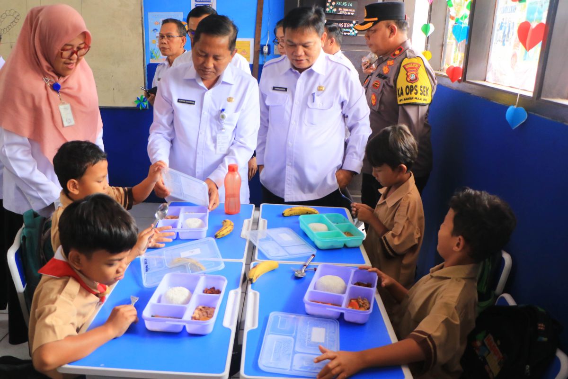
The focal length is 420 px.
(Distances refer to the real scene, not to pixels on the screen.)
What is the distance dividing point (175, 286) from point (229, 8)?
3509 mm

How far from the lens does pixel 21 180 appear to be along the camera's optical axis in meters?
2.00

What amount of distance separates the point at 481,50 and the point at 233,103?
1.59m

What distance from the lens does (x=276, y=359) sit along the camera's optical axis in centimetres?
113

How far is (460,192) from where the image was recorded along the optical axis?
5.11 feet

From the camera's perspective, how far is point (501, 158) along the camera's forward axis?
2.09 meters

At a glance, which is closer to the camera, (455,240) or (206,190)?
(455,240)

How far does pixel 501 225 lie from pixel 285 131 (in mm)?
1405

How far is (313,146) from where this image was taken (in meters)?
2.48

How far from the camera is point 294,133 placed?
250 cm

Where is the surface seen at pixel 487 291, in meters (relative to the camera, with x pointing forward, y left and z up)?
(1.74, -0.84, -0.42)

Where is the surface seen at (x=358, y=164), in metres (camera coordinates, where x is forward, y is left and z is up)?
(2.50, -0.44, 0.15)

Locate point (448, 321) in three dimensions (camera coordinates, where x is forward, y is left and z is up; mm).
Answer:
(1285, -501, -403)

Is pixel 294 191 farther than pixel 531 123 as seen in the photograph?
Yes

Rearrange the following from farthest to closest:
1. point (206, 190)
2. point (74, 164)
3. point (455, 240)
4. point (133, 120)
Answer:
point (133, 120) → point (206, 190) → point (74, 164) → point (455, 240)

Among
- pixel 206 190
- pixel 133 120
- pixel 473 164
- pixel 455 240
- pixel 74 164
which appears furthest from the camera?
pixel 133 120

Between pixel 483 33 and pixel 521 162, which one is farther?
pixel 483 33

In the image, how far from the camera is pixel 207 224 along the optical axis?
1890mm

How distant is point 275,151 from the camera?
8.49 feet

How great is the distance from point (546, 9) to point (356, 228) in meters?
1.31

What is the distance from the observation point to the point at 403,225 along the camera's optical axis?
1808 mm

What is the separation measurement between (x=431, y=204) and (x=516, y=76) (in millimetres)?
1113

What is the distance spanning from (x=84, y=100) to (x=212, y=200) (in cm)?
93
